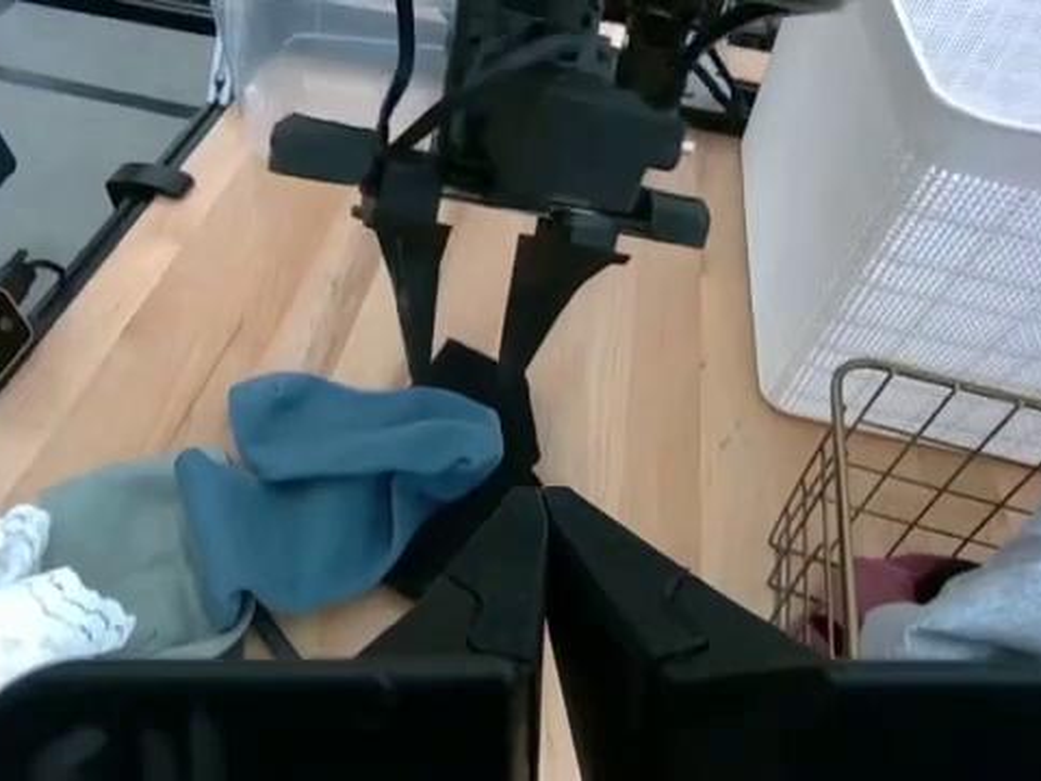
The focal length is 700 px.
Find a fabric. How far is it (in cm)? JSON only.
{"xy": [363, 456], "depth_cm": 36.0}
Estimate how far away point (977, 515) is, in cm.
42.2
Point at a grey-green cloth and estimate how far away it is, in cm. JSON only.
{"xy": [122, 530], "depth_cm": 33.5}
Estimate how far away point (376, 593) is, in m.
0.36
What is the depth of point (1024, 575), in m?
0.29
